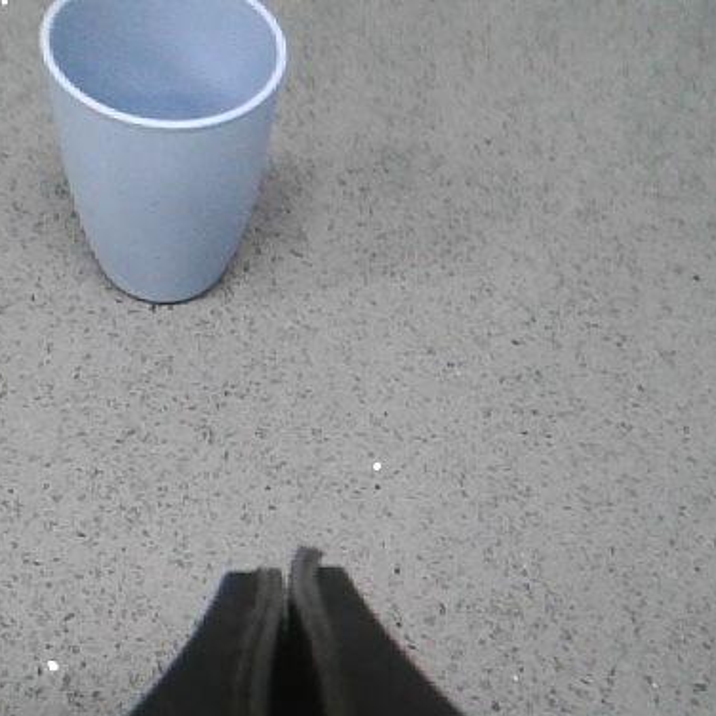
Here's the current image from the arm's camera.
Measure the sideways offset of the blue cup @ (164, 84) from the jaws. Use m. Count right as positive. -0.041
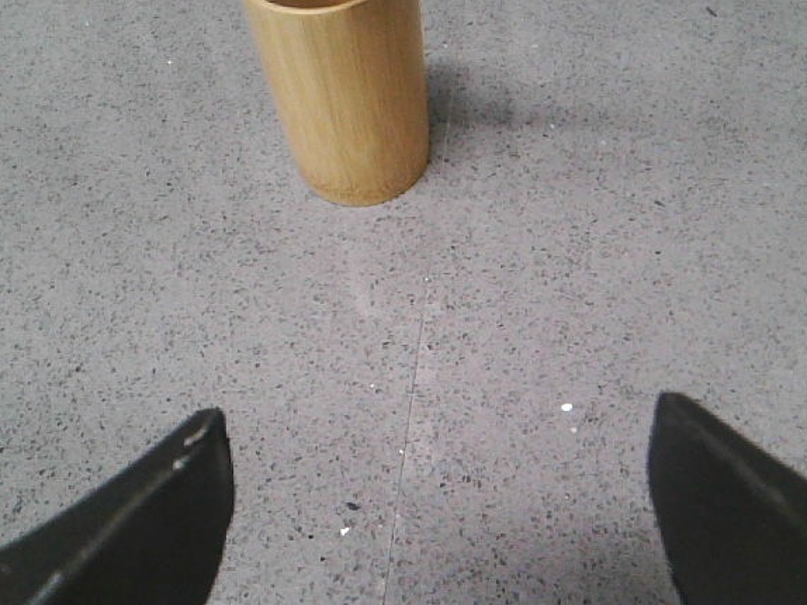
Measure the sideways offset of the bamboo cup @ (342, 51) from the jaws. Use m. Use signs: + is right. -0.041
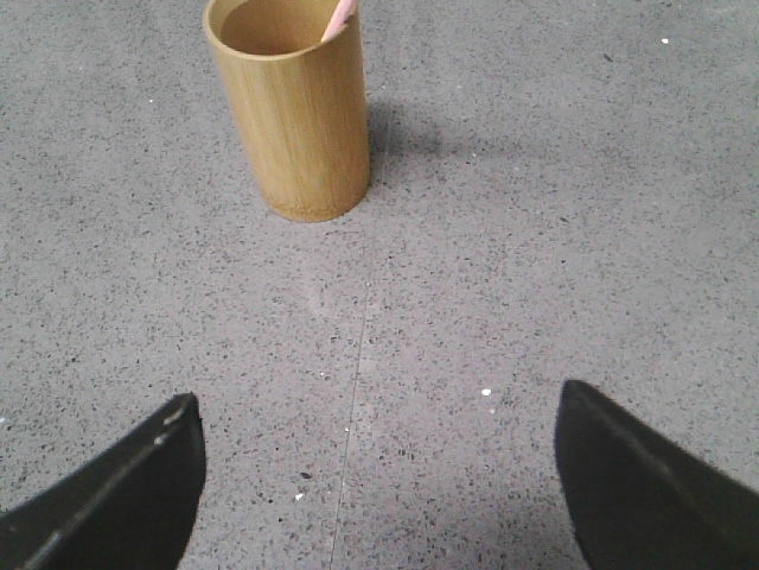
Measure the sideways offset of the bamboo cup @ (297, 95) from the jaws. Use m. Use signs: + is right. -0.042
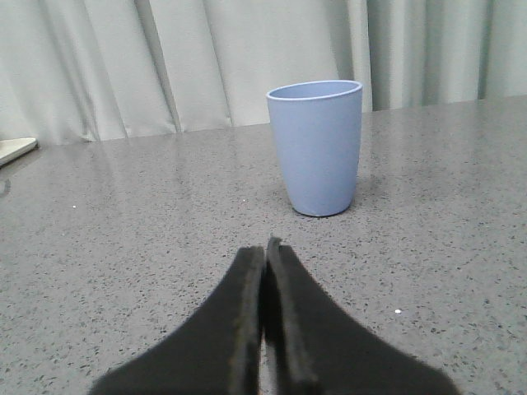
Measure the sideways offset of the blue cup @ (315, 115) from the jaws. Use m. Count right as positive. +0.041
